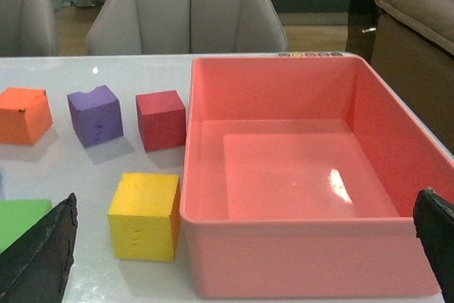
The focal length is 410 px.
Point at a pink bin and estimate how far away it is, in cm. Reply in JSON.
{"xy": [310, 163], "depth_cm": 53.8}
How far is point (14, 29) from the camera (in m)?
1.05
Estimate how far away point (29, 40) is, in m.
1.01
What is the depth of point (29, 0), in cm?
101.4
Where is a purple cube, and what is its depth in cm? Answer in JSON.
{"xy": [96, 117], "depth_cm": 56.6}
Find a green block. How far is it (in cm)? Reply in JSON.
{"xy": [3, 220], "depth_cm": 37.0}
